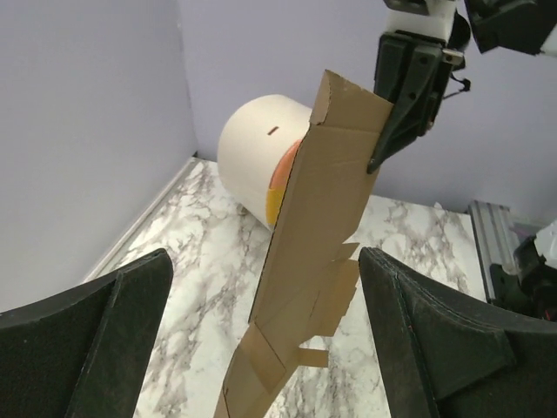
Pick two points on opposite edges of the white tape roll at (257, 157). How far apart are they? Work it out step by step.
Real span ≈ 22.4 cm
Edges: (239, 202), (277, 95)
Apparent span = √((277 - 239)² + (202 - 95)²) = 114 px
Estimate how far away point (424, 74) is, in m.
0.31
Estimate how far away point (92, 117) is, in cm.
57.9
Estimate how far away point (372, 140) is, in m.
0.32
